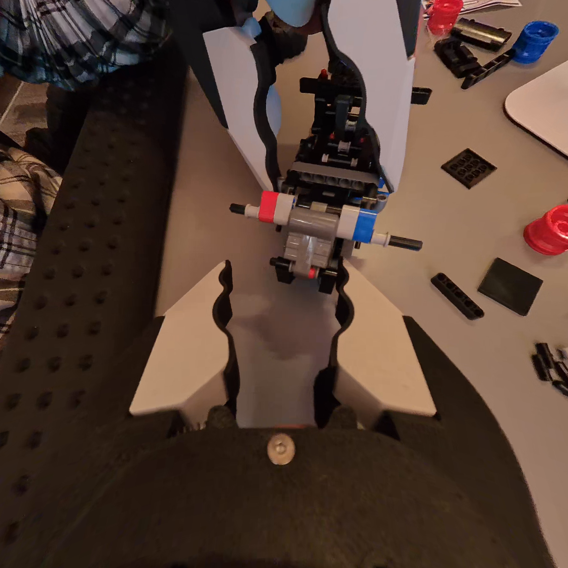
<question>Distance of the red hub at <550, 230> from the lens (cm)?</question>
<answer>around 16.7 centimetres</answer>
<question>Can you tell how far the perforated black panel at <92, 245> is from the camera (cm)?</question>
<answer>around 18.6 centimetres</answer>
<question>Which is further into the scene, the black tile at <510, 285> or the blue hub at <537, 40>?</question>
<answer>the blue hub</answer>
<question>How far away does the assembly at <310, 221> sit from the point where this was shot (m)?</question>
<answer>around 0.112 metres</answer>
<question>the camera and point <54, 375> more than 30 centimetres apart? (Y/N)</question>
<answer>N</answer>
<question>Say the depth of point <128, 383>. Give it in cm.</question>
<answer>around 6.6 centimetres</answer>
